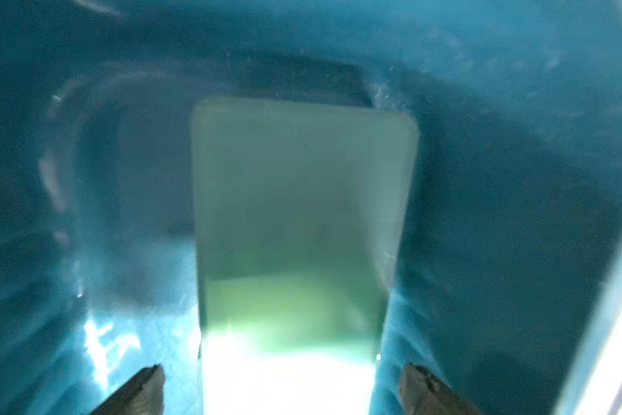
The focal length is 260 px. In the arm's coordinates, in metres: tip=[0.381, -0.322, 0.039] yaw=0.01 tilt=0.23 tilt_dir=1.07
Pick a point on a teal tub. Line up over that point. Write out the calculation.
Teal tub: pixel (54, 162)
Going straight down, the gripper lands at: (288, 370)
Offset right in the picture: about -0.079 m
Offset up in the picture: about 0.071 m
Picture right, in the arm's axes = (cos(yaw), sin(yaw)) = (cos(0.01), sin(0.01)) = (1.000, 0.010)
Picture up, in the arm's axes = (-sin(yaw), cos(yaw)) = (-0.010, 1.000)
Move = offset right * picture right + offset up * picture up = -0.079 * (1.000, 0.010) + 0.071 * (-0.010, 1.000) = (-0.080, 0.070) m
New position = tip + move = (0.381, -0.322) + (-0.080, 0.070) = (0.301, -0.252) m
Length of the move = sqrt((-0.080)^2 + 0.070^2) = 0.106 m
Lined up before moving (within 0.02 m)? 0.106 >= 0.02, so no
